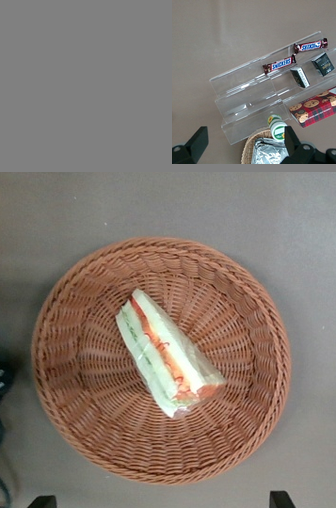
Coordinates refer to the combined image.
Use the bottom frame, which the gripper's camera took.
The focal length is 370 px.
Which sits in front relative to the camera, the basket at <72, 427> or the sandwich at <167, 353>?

The sandwich.

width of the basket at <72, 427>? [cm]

28.6 cm.

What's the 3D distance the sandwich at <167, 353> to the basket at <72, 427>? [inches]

6.2 in.

